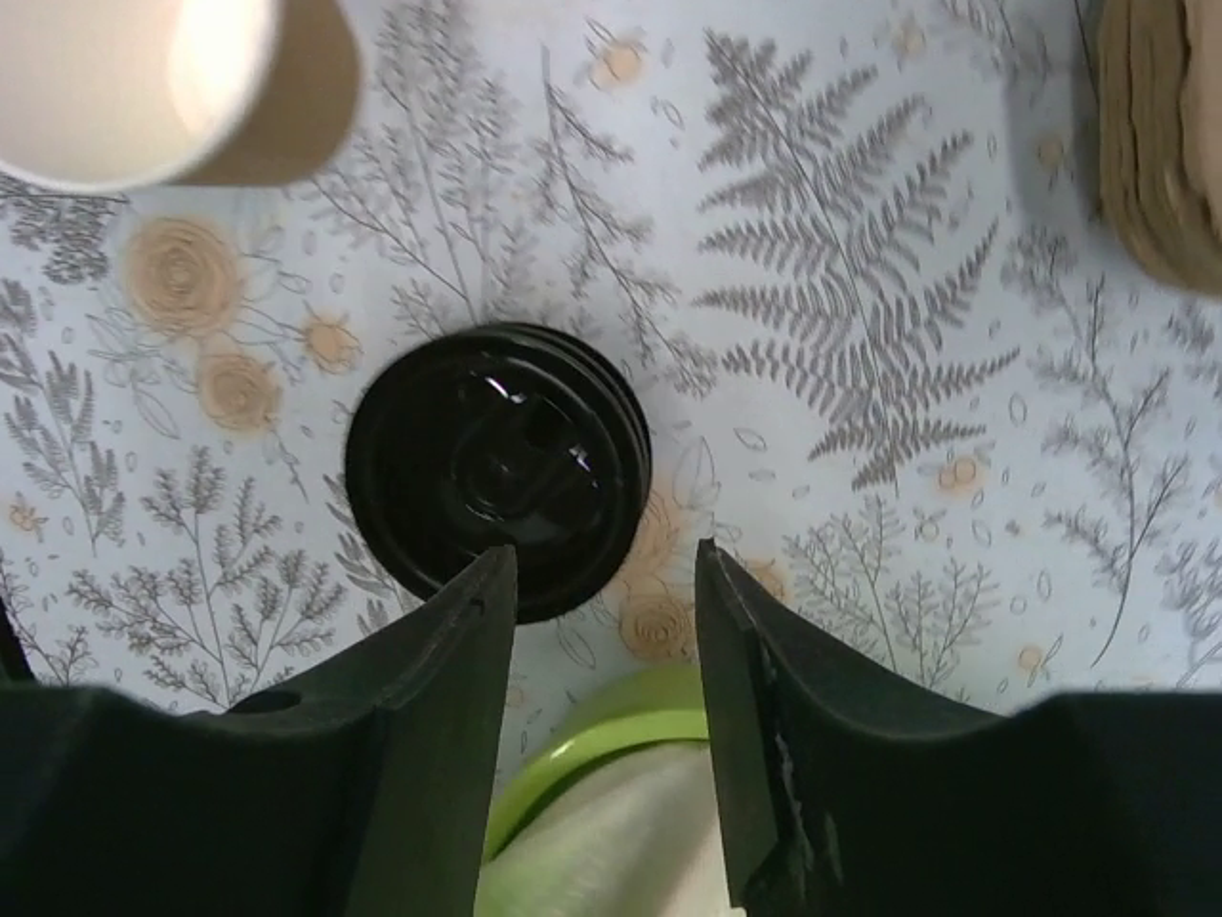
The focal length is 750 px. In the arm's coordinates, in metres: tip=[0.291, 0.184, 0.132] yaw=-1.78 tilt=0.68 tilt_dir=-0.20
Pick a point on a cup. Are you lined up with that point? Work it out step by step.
Cup: pixel (125, 94)
Spot straight below the gripper: (608, 487)
Error right in the picture ≈ -0.144 m
Error up in the picture ≈ 0.114 m
Picture right, in the arm's axes = (cos(yaw), sin(yaw)) = (cos(-1.78), sin(-1.78)) = (-0.208, -0.978)
Picture up, in the arm's axes = (-sin(yaw), cos(yaw)) = (0.978, -0.208)
Move = error right × picture right + error up × picture up = -0.144 × (-0.208, -0.978) + 0.114 × (0.978, -0.208) = (0.141, 0.117) m
New position = tip + move = (0.291, 0.184) + (0.141, 0.117) = (0.432, 0.301) m
Length of the move = √(0.141² + 0.117²) = 0.183 m
Lined up (within 0.02 m)? 0.183 ≥ 0.02, so no
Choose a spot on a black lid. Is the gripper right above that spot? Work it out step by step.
Black lid: pixel (503, 434)
Spot straight below the gripper: (608, 487)
Error right in the picture ≈ -0.033 m
Error up in the picture ≈ 0.012 m
Picture right, in the arm's axes = (cos(yaw), sin(yaw)) = (cos(-1.78), sin(-1.78)) = (-0.208, -0.978)
Picture up, in the arm's axes = (-sin(yaw), cos(yaw)) = (0.978, -0.208)
Move = error right × picture right + error up × picture up = -0.033 × (-0.208, -0.978) + 0.012 × (0.978, -0.208) = (0.019, 0.030) m
New position = tip + move = (0.291, 0.184) + (0.019, 0.030) = (0.310, 0.214) m
Length of the move = √(0.019² + 0.030²) = 0.036 m
Lined up (within 0.02 m)? 0.036 ≥ 0.02, so no
